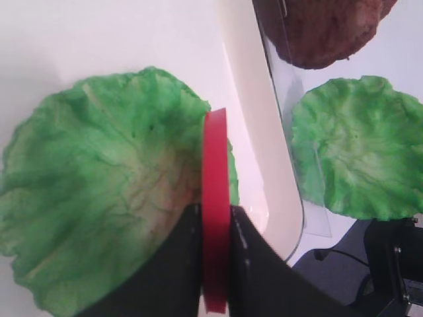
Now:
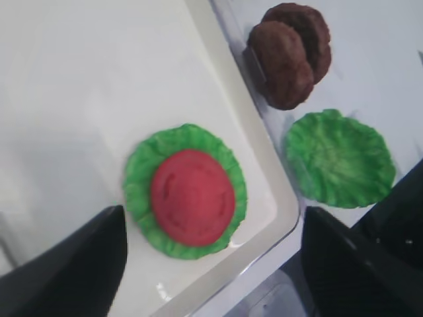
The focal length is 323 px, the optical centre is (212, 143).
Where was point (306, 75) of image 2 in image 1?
[373, 9]
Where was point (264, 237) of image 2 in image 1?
hidden
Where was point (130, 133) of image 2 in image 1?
[28, 70]
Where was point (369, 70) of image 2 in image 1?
[384, 34]
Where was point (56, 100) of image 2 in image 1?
out of view
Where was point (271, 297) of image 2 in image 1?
out of view
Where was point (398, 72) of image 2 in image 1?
[407, 44]
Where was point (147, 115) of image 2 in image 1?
[71, 39]
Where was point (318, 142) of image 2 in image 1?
[340, 125]
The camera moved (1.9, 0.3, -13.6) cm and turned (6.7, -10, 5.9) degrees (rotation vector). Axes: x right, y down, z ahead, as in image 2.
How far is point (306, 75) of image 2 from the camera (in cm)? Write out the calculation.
Same point in image 1: (373, 9)
Lens distortion: small
Without the rotation = (373, 9) rotated by (-6.7, 10, -5.9) degrees = (427, 21)
Disparity in x = 427 - 306 = 121 px
Pixels from centre = 427 - 212 = 215 px
Depth = (focal length * move right - pixels from centre * move ahead) / disparity = (323 * 1.9 - 215 * (-13.6)) / 121 = (613.7 - (-2924)) / 121 = 3537.7 / 121 = 29.2 cm
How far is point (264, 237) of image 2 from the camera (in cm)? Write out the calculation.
Same point in image 1: hidden, so can't triangulate
Depth by eye: about 34.1 cm
